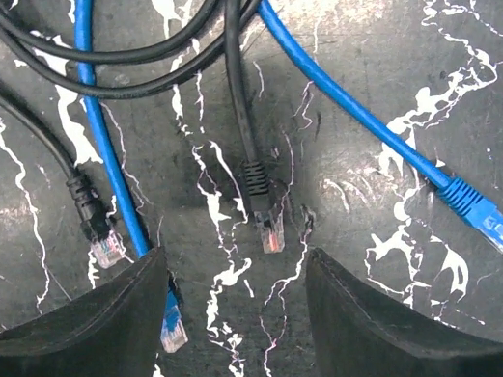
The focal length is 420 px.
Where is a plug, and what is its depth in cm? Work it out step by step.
Location: (471, 205)
Edge pixels: (474, 228), (495, 204)
Apparent size = √((495 - 474)² + (228 - 204)²) = 32 px
Real size ≈ 1.3 cm
Depth = focal length · real size / apparent size = 420 · 1.3 / 32 = 17.1 cm
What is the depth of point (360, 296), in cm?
9.8
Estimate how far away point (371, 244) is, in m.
0.21
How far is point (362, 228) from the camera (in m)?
0.21
